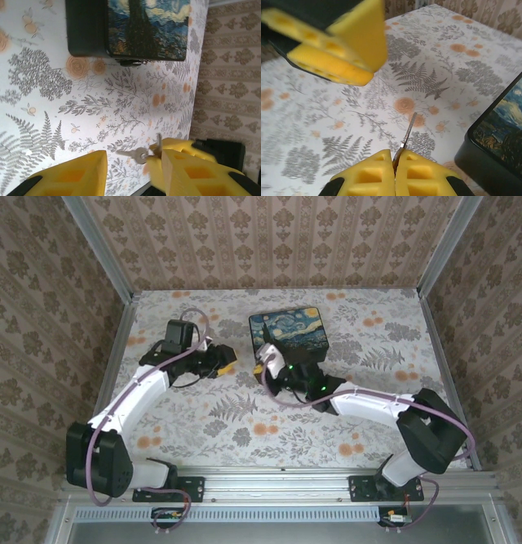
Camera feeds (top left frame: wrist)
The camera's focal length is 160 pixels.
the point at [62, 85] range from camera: 9.2 inches
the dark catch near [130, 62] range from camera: 11.6 inches
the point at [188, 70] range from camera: 24.1 inches
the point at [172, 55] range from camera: 12.1 inches
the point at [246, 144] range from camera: 25.5 inches
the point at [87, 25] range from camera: 7.6 inches
